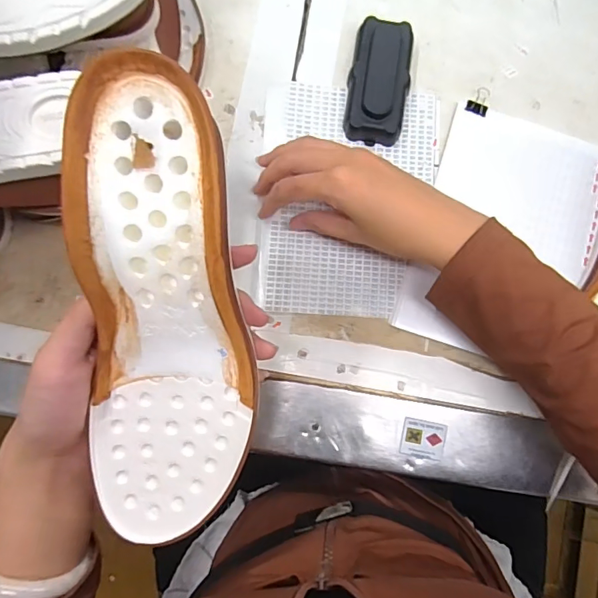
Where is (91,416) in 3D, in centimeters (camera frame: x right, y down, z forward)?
(-11.8, 6.7, 27.1)

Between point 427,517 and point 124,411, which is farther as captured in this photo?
point 427,517

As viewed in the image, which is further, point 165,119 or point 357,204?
point 357,204

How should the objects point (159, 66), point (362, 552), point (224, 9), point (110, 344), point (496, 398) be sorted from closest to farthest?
point (159, 66)
point (110, 344)
point (362, 552)
point (496, 398)
point (224, 9)

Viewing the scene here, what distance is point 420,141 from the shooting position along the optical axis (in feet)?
1.31

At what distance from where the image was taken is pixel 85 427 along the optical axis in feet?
0.89

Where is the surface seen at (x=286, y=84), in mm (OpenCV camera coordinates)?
(-10, -189, 406)

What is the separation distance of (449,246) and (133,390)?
8.55 inches

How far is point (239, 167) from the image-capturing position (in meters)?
0.40

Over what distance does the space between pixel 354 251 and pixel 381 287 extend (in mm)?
38

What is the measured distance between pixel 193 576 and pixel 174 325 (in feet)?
0.95

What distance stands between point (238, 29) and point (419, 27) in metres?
0.17

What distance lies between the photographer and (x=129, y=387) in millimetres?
271

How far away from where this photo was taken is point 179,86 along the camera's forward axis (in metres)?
0.20

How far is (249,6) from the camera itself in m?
0.42

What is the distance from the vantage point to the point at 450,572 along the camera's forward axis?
1.073ft

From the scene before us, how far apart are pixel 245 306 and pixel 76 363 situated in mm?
92

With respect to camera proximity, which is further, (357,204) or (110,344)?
(357,204)

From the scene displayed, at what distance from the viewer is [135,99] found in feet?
0.67

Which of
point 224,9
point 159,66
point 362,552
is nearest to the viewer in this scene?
point 159,66

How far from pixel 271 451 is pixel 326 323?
0.385ft

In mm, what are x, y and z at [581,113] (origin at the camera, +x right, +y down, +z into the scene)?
(258, -169, 402)

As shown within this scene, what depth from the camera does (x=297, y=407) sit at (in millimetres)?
398
